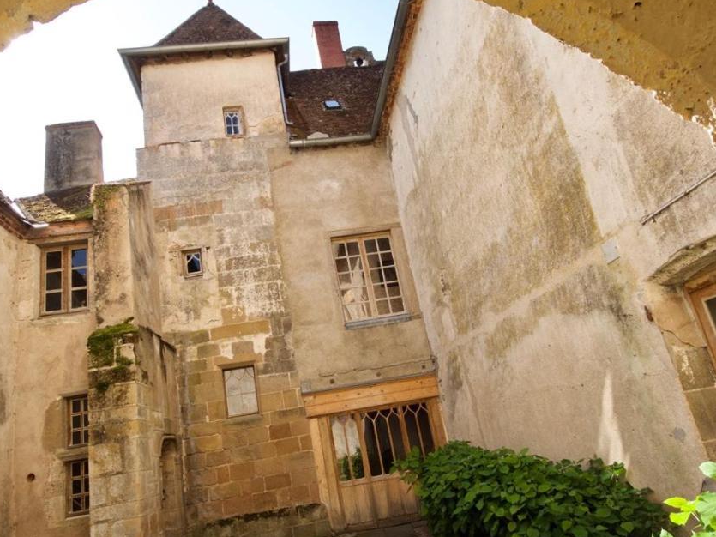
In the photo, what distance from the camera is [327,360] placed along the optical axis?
8.04m

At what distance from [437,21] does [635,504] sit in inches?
228

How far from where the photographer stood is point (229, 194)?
880 cm

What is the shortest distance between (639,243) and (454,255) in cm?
321

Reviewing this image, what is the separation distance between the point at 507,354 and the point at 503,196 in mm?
1824

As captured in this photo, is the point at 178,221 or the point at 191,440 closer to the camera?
the point at 191,440

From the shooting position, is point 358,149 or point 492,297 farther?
point 358,149

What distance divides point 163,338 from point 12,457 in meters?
2.57

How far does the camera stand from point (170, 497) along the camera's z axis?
642 cm

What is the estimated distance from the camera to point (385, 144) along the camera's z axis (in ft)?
31.6

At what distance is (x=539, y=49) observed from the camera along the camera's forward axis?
174 inches

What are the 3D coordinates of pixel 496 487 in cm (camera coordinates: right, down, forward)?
(121, 195, 422)

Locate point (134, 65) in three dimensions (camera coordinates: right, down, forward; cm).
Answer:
(-442, -396, 934)

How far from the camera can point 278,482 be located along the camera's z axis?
7.23 m

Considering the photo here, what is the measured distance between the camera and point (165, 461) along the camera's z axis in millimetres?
6635

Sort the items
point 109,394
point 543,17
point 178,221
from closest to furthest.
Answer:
point 543,17, point 109,394, point 178,221

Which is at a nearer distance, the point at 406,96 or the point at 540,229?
the point at 540,229

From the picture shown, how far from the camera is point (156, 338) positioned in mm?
6859

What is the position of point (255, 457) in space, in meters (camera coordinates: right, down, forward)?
(-1.64, 3.02, 7.29)

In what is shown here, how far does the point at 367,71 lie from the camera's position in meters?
12.6

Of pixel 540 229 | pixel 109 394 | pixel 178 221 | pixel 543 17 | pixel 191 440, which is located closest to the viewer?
pixel 543 17

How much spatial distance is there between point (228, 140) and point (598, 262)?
722 centimetres

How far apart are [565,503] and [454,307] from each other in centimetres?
364
